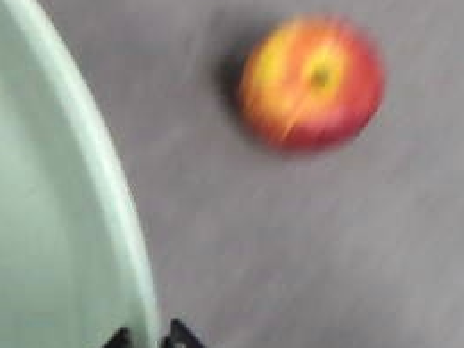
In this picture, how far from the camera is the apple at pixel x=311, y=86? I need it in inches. 16 inches
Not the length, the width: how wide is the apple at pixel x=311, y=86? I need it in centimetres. 7 centimetres
